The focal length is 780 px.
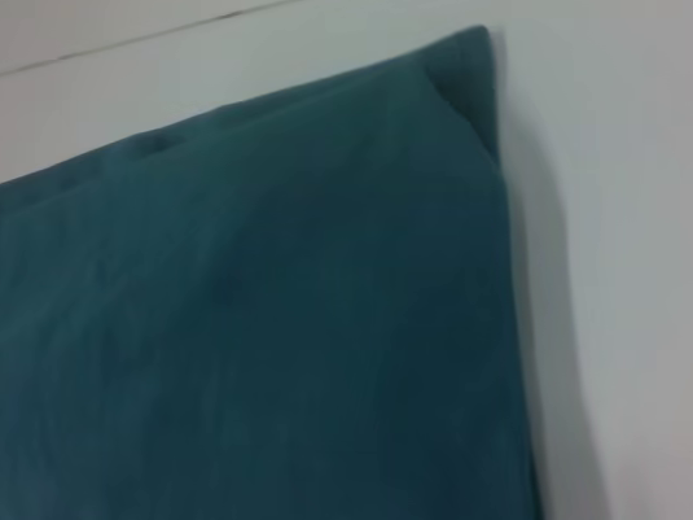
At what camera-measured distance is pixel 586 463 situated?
0.811ft

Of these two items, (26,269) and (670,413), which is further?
(26,269)

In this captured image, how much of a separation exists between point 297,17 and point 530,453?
25.0cm

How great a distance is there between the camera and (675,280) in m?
0.261

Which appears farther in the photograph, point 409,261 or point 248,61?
point 248,61

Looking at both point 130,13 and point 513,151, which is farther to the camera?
point 130,13

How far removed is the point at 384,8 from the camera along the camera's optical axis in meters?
0.377

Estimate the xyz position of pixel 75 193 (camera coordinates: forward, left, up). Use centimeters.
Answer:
(37.5, 13.0, 3.2)

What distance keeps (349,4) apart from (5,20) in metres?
0.266

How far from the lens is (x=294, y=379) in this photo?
0.286 m

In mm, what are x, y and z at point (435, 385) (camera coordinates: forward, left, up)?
(269, -30, -43)

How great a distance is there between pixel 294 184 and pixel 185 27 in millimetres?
171

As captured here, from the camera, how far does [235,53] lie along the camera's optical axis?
1.338 feet

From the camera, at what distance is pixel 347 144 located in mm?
316

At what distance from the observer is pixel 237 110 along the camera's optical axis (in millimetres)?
365

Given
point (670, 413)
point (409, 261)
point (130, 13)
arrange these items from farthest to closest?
point (130, 13) > point (409, 261) > point (670, 413)

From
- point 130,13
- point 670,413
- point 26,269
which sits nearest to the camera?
point 670,413

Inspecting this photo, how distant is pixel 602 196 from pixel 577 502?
0.353 feet

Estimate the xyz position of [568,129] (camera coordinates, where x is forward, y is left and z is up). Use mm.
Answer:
(304, -85, 50)

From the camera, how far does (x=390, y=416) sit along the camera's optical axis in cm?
26.8

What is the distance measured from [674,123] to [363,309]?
13.0 centimetres

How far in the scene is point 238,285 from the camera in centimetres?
30.9
